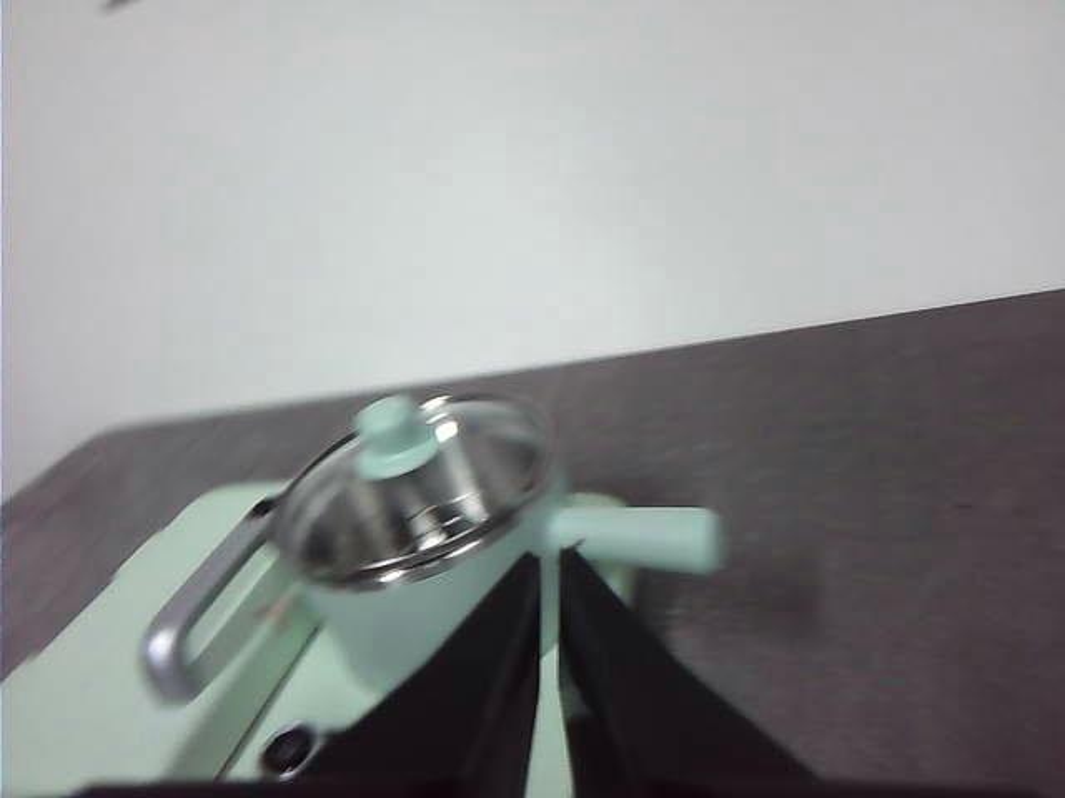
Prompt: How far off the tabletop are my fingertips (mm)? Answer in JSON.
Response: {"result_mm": 268}

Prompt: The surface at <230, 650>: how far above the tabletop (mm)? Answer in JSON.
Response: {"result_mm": 92}

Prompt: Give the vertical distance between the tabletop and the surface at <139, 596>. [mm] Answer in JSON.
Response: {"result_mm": 89}

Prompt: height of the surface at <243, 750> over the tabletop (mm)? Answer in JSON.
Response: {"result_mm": 59}

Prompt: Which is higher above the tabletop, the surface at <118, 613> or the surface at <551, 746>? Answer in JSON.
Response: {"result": "surface at <118, 613>"}

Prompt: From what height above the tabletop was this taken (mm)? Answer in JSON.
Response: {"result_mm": 349}

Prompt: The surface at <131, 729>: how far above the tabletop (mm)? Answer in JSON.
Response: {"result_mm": 91}

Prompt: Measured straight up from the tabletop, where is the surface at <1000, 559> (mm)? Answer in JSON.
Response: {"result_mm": 0}

